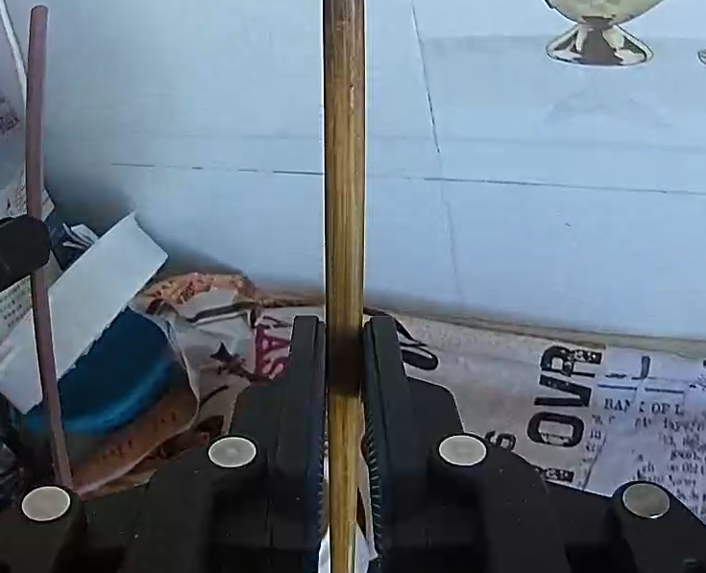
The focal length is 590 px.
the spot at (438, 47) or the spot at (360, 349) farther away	spot at (438, 47)
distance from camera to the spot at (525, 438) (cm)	41.0
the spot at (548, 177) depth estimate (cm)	33.3
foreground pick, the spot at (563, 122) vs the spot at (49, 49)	spot at (563, 122)
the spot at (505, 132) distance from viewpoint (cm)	32.3
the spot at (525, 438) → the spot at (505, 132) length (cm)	22.0
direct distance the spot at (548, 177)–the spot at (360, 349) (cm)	25.4
